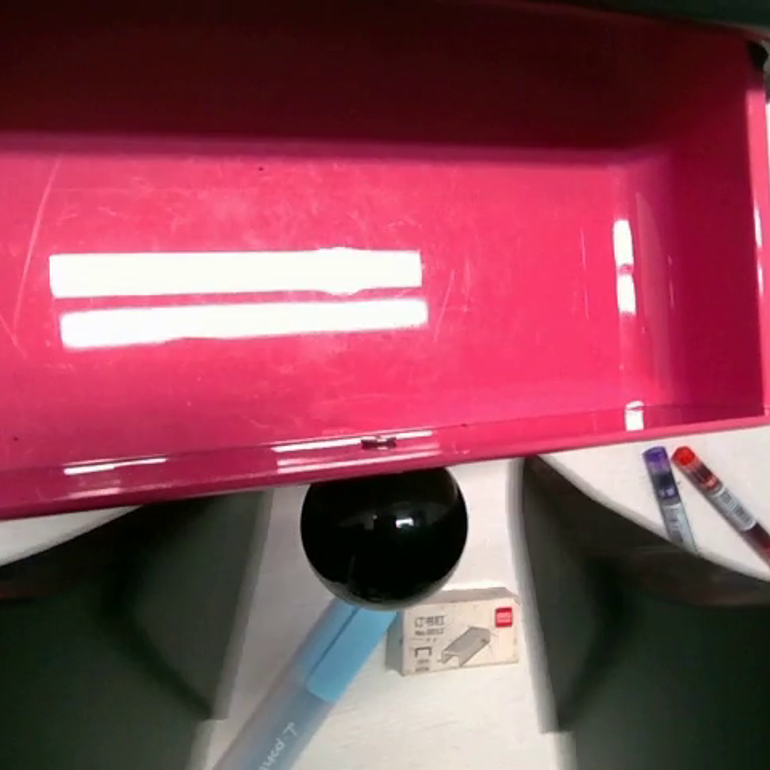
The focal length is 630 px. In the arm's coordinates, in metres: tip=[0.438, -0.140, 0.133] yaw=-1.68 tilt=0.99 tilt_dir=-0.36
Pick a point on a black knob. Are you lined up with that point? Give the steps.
Black knob: pixel (384, 543)
Going straight down, the gripper lands at: (387, 461)
Gap right in the picture ≈ -0.015 m
Gap up in the picture ≈ -0.011 m
Picture right, in the arm's axes = (cos(yaw), sin(yaw)) = (cos(-1.68), sin(-1.68)) = (-0.109, -0.994)
Picture up, in the arm's axes = (-sin(yaw), cos(yaw)) = (0.994, -0.109)
Move = gap right * picture right + gap up * picture up = -0.015 * (-0.109, -0.994) + (-0.011) * (0.994, -0.109) = (-0.009, 0.016) m
Goal = tip + move = (0.438, -0.140) + (-0.009, 0.016) = (0.429, -0.124) m
Length of the move = sqrt((-0.009)^2 + 0.016^2) = 0.018 m
Lined up (within 0.02 m)? 0.018 < 0.02, so yes
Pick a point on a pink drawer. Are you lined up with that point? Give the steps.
Pink drawer: pixel (390, 193)
Going straight down, the gripper lands at: (387, 461)
Gap right in the picture ≈ -0.006 m
Gap up in the picture ≈ 0.057 m
Picture right, in the arm's axes = (cos(yaw), sin(yaw)) = (cos(-1.68), sin(-1.68)) = (-0.109, -0.994)
Picture up, in the arm's axes = (-sin(yaw), cos(yaw)) = (0.994, -0.109)
Move = gap right * picture right + gap up * picture up = -0.006 * (-0.109, -0.994) + 0.057 * (0.994, -0.109) = (0.057, 0.000) m
Goal = tip + move = (0.438, -0.140) + (0.057, 0.000) = (0.495, -0.140) m
Length of the move = sqrt(0.057^2 + 0.000^2) = 0.057 m
Lined up (within 0.02 m)? 0.057 >= 0.02, so no
